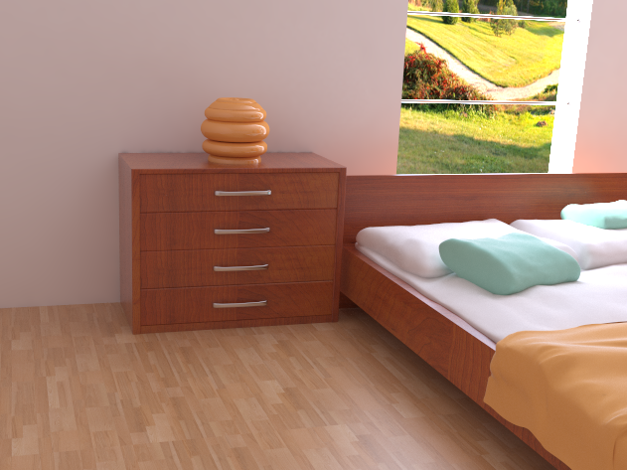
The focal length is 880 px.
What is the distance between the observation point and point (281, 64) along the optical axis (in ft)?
11.9

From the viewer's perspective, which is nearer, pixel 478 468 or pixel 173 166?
pixel 478 468

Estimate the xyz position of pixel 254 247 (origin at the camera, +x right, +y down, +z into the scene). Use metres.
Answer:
(-0.22, 0.05, 3.33)

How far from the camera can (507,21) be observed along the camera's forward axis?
241 inches

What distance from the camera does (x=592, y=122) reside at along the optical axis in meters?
4.16

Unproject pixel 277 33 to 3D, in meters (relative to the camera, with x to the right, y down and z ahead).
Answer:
(-0.15, -0.81, 3.59)

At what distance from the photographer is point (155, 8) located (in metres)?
3.41

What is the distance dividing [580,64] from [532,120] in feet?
7.28

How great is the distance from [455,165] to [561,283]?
3306 millimetres

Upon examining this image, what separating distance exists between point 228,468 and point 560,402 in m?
0.86

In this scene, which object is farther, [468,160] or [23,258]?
[468,160]

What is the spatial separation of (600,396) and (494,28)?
4449mm

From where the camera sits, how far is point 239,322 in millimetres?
3375

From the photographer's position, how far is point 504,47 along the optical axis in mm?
6150

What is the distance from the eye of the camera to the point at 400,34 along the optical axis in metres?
3.76

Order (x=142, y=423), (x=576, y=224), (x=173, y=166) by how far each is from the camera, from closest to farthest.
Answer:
(x=142, y=423), (x=173, y=166), (x=576, y=224)

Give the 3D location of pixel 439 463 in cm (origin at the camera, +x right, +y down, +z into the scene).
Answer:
(34, 62, 237)

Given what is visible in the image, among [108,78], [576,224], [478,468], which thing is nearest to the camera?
[478,468]

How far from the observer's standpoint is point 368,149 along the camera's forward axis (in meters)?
3.83

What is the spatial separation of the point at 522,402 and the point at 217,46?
76.2 inches

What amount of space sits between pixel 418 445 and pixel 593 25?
2.39 meters

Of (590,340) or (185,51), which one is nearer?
(590,340)

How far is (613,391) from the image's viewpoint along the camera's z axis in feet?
6.83
